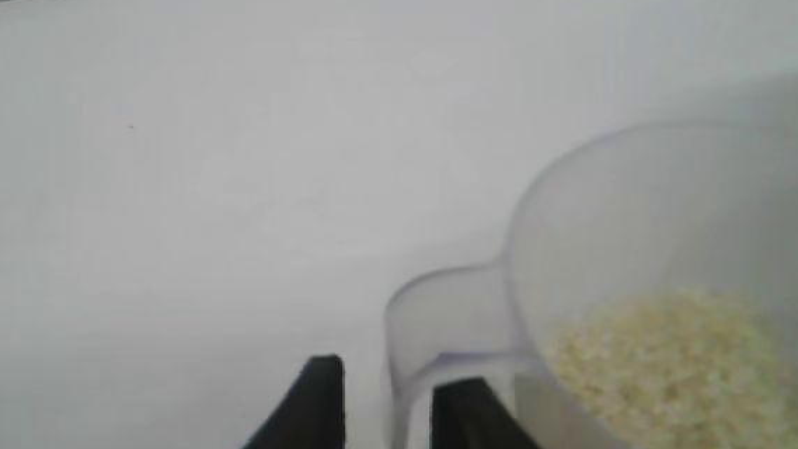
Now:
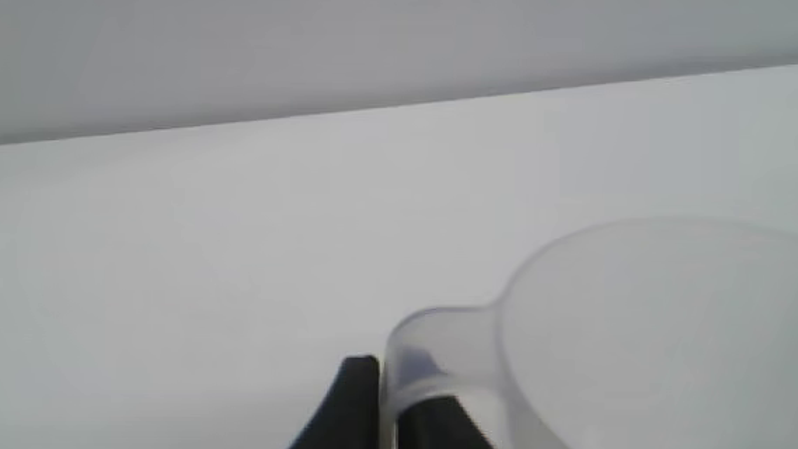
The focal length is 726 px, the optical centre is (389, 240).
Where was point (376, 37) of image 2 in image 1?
out of view
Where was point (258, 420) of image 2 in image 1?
[88, 257]
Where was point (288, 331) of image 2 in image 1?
[124, 170]
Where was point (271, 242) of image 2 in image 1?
[108, 84]
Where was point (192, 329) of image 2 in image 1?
[15, 174]
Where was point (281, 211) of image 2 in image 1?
[120, 53]
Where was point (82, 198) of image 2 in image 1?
out of view
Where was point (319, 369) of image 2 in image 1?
[157, 204]
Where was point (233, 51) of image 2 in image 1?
out of view
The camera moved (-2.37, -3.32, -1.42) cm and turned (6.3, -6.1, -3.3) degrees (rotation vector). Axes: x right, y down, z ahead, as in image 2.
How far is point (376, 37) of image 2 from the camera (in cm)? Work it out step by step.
Same point in image 1: out of view, so can't triangulate
Depth ≈ 37.3 cm
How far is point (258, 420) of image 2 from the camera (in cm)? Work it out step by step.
Same point in image 1: (88, 257)
Lens distortion: small
Without the rotation = (88, 257) rotated by (-6.3, 6.1, 3.3) degrees = (171, 321)
Disparity in y = 321 - 420 = -99 px
Pixels from centre = 321 - 240 = 81 px
Depth = (focal length · move down - pixels from centre · move ahead) / disparity = (726 · (-3.32) - 81 · (-1.42)) / (-99) = (-2410.32 - (-115.02)) / (-99) = -2295.3 / (-99) = 23.2 cm
